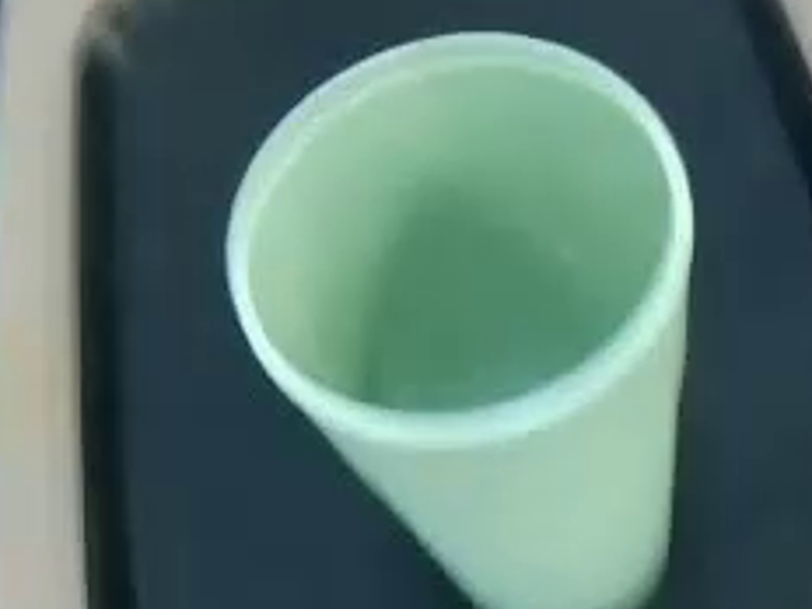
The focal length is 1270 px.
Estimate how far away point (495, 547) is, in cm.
28.2
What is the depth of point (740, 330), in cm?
39.2
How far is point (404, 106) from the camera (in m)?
0.252
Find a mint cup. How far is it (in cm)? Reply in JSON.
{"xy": [463, 222], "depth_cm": 28.7}
